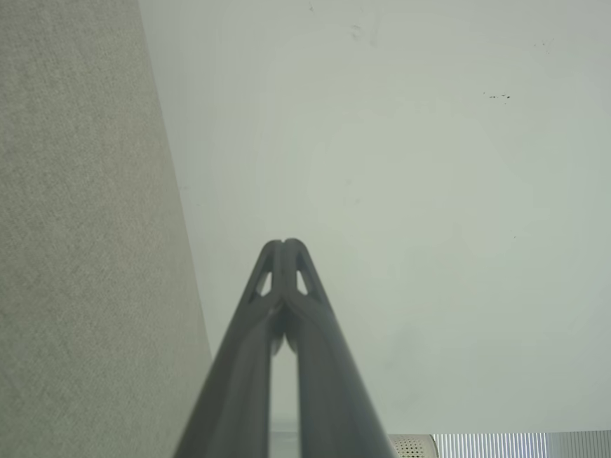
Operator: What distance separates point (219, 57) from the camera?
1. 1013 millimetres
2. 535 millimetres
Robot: 2
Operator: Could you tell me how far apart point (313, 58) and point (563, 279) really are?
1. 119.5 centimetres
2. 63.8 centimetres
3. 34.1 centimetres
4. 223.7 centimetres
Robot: 2
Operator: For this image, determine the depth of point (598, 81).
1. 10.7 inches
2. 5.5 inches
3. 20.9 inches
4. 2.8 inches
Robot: 3
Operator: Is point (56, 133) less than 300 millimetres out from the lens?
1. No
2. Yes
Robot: 2
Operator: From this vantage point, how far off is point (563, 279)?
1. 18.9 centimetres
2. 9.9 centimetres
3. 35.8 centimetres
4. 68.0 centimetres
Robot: 4
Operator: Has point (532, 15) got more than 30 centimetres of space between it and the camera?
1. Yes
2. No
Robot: 1
